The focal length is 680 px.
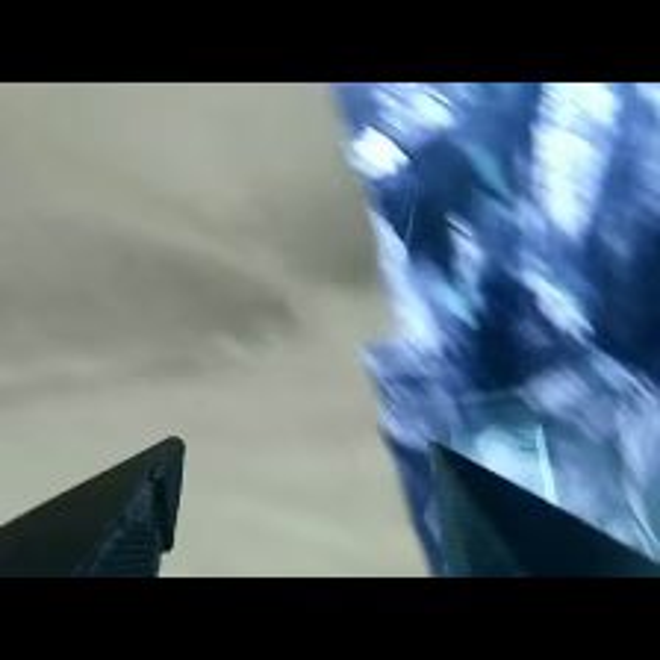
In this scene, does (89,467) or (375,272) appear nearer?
(375,272)

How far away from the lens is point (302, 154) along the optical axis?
206 mm

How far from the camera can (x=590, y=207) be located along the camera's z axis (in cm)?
20.4

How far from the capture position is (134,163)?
215 millimetres

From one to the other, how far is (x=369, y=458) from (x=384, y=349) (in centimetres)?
5.7

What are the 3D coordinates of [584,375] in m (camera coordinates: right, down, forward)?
(0.106, 0.003, 0.242)

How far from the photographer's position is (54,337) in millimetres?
264

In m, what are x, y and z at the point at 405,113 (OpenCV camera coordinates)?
(0.033, -0.073, 0.194)

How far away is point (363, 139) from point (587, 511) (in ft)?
0.602

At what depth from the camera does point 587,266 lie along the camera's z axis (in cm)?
21.6

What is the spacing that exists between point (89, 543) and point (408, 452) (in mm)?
184

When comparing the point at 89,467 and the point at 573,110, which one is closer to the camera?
the point at 573,110

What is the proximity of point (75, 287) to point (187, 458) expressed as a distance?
92 millimetres

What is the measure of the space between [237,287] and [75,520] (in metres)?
0.136

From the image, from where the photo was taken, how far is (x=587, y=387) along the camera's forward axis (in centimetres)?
24.5

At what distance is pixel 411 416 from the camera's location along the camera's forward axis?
0.870 feet

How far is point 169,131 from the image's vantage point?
20.7cm

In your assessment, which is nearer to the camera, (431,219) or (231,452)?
(431,219)

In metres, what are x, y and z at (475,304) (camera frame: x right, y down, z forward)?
(0.064, -0.021, 0.230)

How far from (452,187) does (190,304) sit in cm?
10.0

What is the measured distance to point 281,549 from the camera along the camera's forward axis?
0.326 meters
